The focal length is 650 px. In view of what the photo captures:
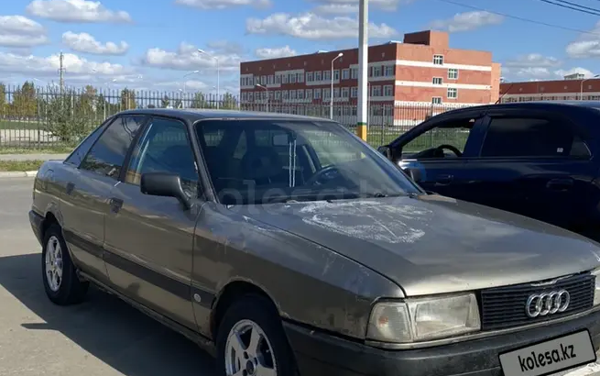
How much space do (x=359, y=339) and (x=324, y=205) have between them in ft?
3.80

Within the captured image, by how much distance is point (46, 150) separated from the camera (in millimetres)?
22173

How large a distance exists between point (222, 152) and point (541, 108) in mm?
3176

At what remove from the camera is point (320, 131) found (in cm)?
450

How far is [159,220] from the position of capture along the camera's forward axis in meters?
3.81

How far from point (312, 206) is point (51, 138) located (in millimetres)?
21802

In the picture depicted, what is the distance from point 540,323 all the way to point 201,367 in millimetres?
2148

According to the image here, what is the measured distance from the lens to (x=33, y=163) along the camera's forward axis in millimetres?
17398

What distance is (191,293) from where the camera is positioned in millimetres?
3483

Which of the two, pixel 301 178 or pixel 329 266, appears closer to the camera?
pixel 329 266

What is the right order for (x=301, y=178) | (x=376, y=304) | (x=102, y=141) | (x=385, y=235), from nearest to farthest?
(x=376, y=304)
(x=385, y=235)
(x=301, y=178)
(x=102, y=141)

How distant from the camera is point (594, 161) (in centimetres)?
503

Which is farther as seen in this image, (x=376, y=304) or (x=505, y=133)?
(x=505, y=133)

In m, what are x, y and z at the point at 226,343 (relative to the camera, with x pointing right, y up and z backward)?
(-0.37, -0.78, -3.23)

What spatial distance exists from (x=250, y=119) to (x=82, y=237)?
5.21ft

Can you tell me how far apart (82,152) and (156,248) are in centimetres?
191

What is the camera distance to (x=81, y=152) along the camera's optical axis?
17.6ft

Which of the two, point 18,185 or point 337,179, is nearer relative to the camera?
point 337,179

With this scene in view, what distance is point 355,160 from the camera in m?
4.39

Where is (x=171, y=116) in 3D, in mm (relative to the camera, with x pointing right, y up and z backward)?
(-843, 466, -4273)

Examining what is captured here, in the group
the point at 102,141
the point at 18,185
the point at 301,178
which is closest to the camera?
the point at 301,178

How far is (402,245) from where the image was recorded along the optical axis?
291cm

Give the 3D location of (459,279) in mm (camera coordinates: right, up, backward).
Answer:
(658, -376, -2675)
